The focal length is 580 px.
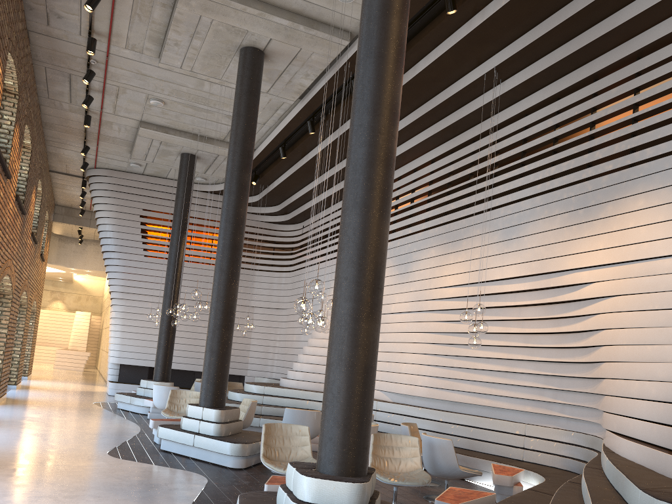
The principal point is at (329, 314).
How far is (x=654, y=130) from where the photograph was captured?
607 centimetres

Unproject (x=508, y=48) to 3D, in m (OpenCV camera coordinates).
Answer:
(2.29, -3.40, 7.41)

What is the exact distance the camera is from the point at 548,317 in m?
7.49

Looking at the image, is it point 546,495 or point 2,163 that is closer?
point 546,495

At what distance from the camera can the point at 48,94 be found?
444 inches

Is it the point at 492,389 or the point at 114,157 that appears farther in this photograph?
the point at 114,157

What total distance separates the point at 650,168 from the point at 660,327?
169cm

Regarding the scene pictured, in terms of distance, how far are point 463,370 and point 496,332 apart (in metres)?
0.96

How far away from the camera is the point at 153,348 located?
1615cm

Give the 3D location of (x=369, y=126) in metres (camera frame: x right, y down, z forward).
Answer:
(0.29, -1.38, 4.26)

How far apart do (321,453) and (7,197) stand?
7.74 meters

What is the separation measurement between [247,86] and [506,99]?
12.2 feet

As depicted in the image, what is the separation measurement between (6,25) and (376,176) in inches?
234

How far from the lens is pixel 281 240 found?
16821 mm

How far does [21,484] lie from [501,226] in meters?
6.66

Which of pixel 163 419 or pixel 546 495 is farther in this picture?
pixel 163 419

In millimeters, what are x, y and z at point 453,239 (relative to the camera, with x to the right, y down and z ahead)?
(1969, -1199, 9199)

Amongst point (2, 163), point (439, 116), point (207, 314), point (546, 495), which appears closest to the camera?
point (546, 495)

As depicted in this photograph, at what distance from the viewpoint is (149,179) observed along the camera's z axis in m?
16.0

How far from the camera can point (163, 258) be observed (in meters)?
17.5

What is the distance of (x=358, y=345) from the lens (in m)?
4.13

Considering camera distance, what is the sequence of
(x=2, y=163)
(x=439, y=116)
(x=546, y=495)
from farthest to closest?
(x=439, y=116) → (x=2, y=163) → (x=546, y=495)

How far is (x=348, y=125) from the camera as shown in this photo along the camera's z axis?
10.6 meters
